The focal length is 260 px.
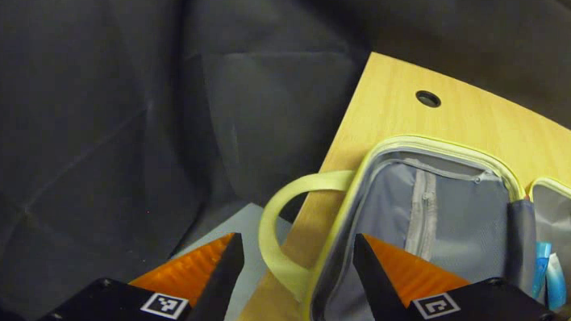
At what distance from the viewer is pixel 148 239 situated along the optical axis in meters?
0.682

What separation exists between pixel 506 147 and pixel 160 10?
2.612ft

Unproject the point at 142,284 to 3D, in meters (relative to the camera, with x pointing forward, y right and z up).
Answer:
(0.085, -0.060, -0.061)

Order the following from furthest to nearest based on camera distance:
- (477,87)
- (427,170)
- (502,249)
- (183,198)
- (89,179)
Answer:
(183,198)
(477,87)
(89,179)
(427,170)
(502,249)

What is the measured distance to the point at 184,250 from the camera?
867 millimetres

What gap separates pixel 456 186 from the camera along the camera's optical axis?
294 mm

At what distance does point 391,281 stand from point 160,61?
58.2 cm

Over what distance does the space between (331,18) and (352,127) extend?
13.02 inches

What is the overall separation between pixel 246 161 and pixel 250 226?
31.5 centimetres

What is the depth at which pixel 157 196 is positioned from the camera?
2.163 ft

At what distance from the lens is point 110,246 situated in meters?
0.543

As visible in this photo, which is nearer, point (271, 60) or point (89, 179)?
point (89, 179)

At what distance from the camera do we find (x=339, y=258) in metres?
0.223

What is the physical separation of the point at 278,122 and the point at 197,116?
236 millimetres

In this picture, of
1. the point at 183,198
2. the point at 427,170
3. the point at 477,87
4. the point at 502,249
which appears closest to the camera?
the point at 502,249

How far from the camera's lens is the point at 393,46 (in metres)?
0.525

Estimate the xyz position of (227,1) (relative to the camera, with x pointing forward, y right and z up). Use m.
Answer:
(0.471, -0.139, 0.403)

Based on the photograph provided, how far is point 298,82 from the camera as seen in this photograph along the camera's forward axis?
0.653 metres

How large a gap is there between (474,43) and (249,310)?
2.224 ft

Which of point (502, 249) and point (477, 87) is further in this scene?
point (477, 87)

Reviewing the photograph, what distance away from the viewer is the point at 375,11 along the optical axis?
0.456m

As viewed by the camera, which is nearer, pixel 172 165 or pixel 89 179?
pixel 89 179

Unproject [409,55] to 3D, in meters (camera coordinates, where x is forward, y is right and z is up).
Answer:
(0.529, 0.304, 0.285)
